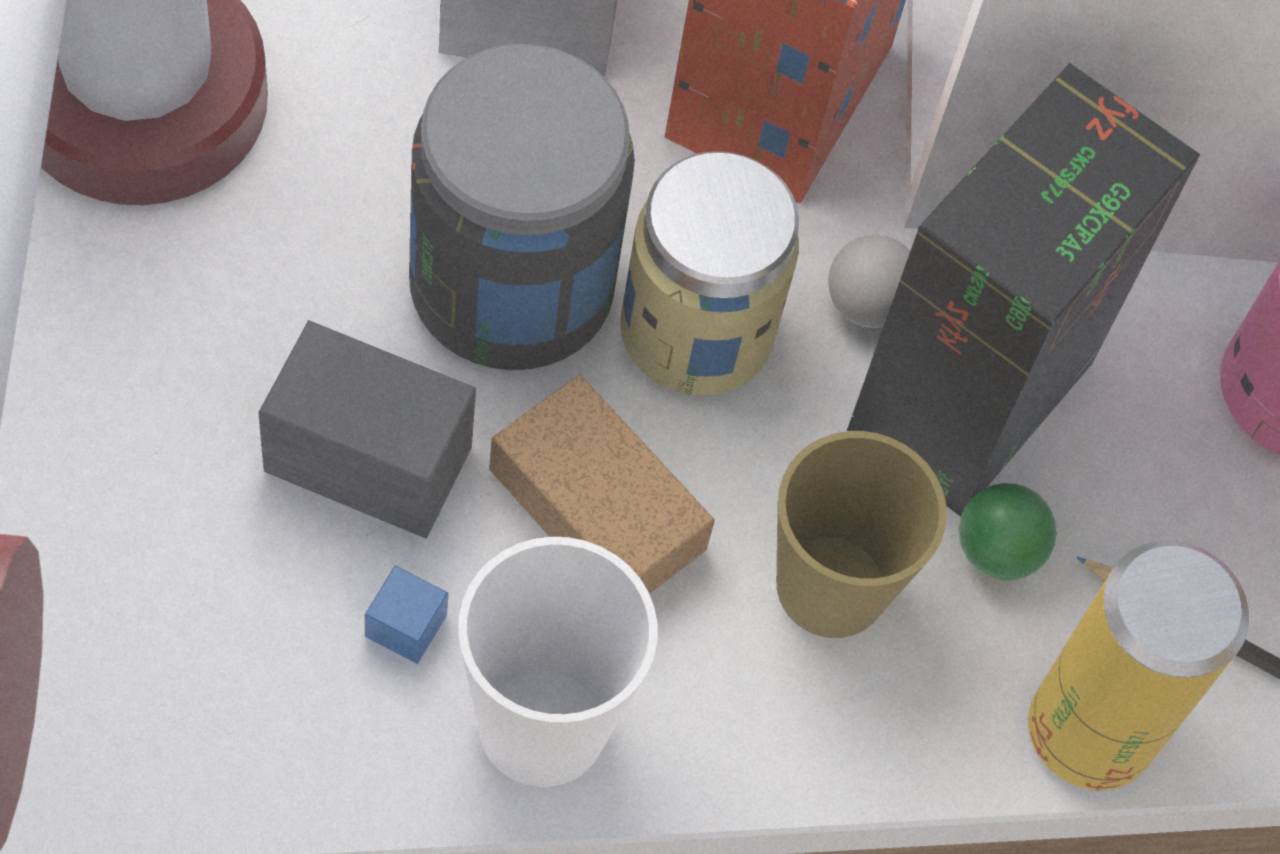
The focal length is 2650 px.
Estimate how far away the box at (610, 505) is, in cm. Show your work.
True span: about 8.9 cm
Edges: (525, 413), (674, 574)
Span in the image = sqrt((674 - 525)^2 + (574 - 413)^2) = 219 px
Distance from the camera = focal length * true span / span in the image = 2650 * 8.9 / 219 = 107.7 cm
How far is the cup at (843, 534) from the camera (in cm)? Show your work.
True span: about 6.4 cm
Edges: (777, 533), (942, 536)
Span in the image = sqrt((942 - 777)^2 + (536 - 533)^2) = 165 px
Distance from the camera = focal length * true span / span in the image = 2650 * 6.4 / 165 = 102.8 cm
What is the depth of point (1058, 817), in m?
1.05
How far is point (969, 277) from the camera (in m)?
0.97
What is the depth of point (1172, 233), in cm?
115.8
